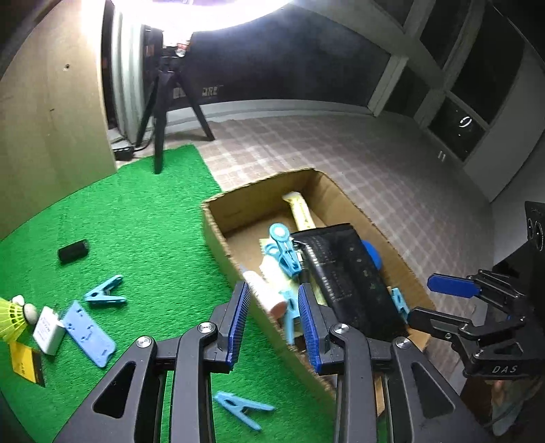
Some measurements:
farther target (pixel [311, 404], the black tripod seen at [163, 112]) ... black tripod seen at [163, 112]
d(pixel [436, 298], the green turf mat seen at [143, 238]) (mm) ... 457
depth to the green turf mat seen at [143, 238] (mm) ... 219
farther object (pixel [407, 78] | pixel [272, 300]) ... pixel [407, 78]
pixel [290, 197]–the black tripod seen at [163, 112] distance (mm) ... 224
distance from pixel [160, 310] to pixel [176, 246] (mm) ... 78
closer to camera (pixel [290, 197] vs pixel [176, 246]) ... pixel [176, 246]
